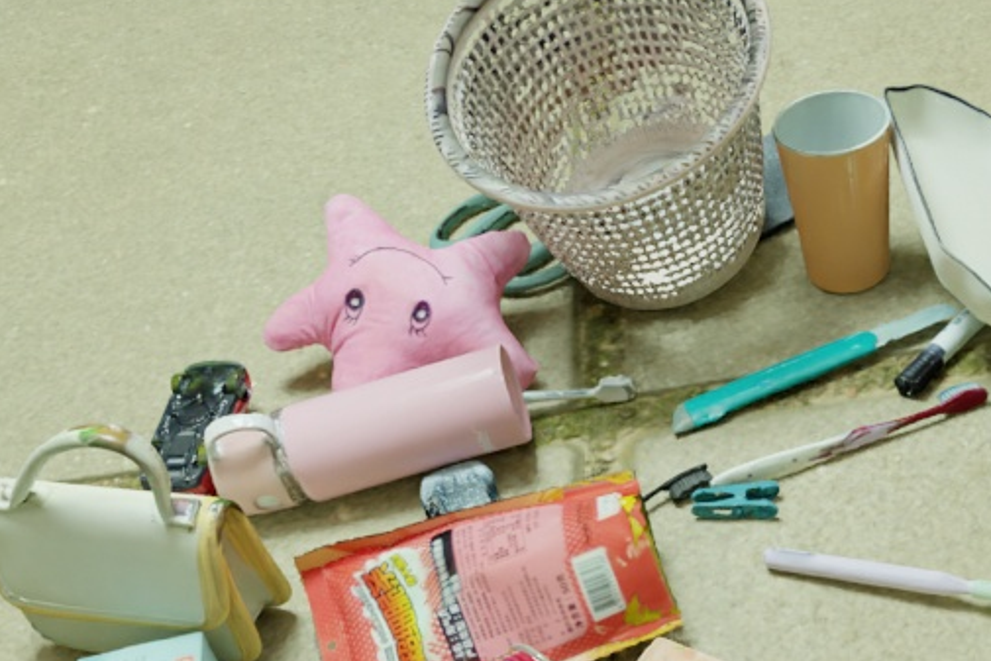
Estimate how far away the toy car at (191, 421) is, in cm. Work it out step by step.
Edges: (222, 360), (176, 491)
Physical span parallel to the image plane ≈ 9.3 cm
Span in pixels = √((222 − 176)² + (491 − 360)²) = 139 px
Focal length ≈ 1800 px
Distance = focal length × physical span / span in pixels = 1800 × 9.3 / 139 = 120.4 cm
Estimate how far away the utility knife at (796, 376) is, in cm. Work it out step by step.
Edges: (672, 423), (955, 307)
Physical span parallel to the image plane ≈ 20.1 cm
Span in pixels = √((955 − 672)² + (423 − 307)²) = 306 px
Distance = focal length × physical span / span in pixels = 1800 × 20.1 / 306 = 118.2 cm
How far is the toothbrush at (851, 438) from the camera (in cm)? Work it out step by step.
Edges: (720, 485), (988, 391)
Physical span parallel to the image plane ≈ 17.8 cm
Span in pixels = √((988 − 720)² + (485 − 391)²) = 284 px
Distance = focal length × physical span / span in pixels = 1800 × 17.8 / 284 = 112.8 cm
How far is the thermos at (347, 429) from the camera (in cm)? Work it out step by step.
Edges: (211, 476), (523, 394)
Physical span parallel to the image plane ≈ 20.4 cm
Span in pixels = √((523 − 211)² + (476 − 394)²) = 323 px
Distance = focal length × physical span / span in pixels = 1800 × 20.4 / 323 = 113.7 cm
